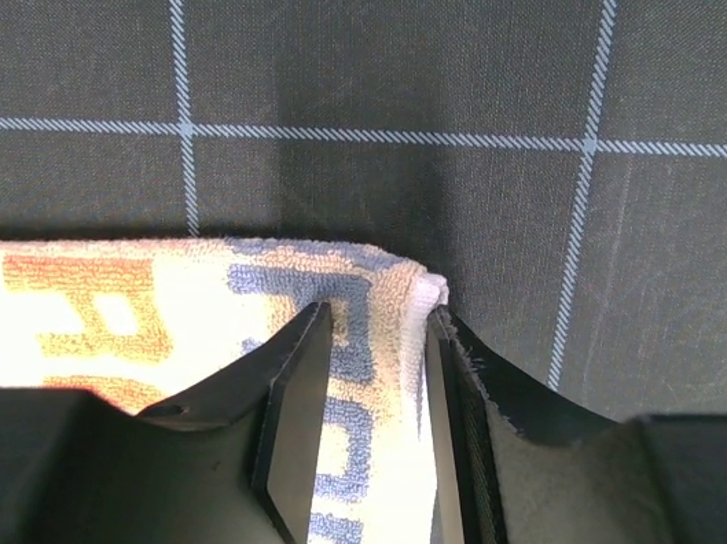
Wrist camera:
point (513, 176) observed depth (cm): 14
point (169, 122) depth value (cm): 14
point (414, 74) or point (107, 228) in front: point (414, 74)
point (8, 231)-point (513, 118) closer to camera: point (513, 118)
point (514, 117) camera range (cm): 13
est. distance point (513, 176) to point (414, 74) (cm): 4
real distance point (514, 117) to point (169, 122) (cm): 9
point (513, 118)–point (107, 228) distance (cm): 12
